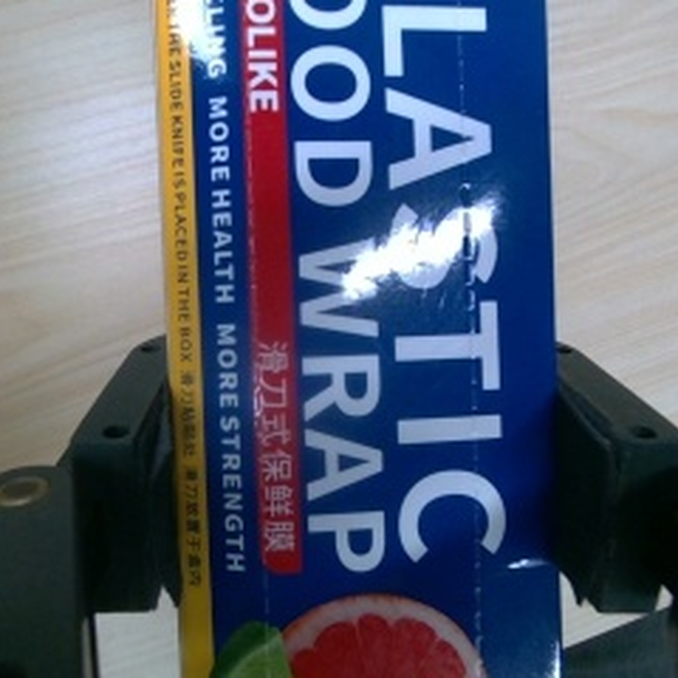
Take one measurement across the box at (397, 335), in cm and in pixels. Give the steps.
True size ≈ 5.3 cm
Opposite edges: (171, 343), (552, 331)
Size in the image = √((552 − 171)² + (343 − 331)²) = 381 px
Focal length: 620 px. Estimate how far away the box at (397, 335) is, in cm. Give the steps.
Depth = focal length × true size ÷ size in the image = 620 × 5.3 ÷ 381 = 8.6 cm
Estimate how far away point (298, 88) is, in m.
0.083
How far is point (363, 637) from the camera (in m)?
0.082
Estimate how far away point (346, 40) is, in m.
0.083
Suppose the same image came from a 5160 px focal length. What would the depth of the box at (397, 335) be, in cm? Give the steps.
Depth = focal length × true size ÷ size in the image = 5160 × 5.3 ÷ 381 = 71.8 cm
